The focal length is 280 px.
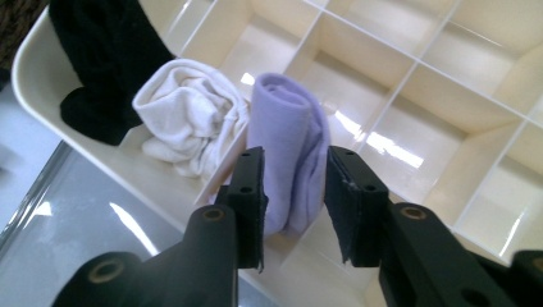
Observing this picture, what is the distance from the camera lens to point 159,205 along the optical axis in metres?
0.13

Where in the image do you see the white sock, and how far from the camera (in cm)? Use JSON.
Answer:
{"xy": [186, 118], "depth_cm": 15.5}

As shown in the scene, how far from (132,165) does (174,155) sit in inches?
0.93

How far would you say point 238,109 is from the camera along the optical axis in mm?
152

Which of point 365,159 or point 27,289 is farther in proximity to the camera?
point 27,289

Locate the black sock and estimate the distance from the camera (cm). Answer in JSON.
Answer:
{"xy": [103, 58], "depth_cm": 14.4}

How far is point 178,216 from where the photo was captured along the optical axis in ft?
0.42

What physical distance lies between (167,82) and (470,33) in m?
0.19

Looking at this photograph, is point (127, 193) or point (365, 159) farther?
point (127, 193)

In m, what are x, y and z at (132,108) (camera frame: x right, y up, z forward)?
(-0.075, 0.025, 0.151)

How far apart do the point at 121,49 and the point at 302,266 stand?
0.15 m

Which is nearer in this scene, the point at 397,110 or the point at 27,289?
the point at 397,110

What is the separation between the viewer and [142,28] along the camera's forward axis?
0.14 meters

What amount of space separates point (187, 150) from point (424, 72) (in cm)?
13.5

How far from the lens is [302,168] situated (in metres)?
0.12

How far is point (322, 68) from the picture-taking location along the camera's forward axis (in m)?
0.19

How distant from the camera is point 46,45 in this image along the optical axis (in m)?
0.15

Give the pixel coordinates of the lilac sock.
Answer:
(288, 128)

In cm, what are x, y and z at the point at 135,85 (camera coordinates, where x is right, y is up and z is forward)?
(-7.0, 3.5, 14.3)

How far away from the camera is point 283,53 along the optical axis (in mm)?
199
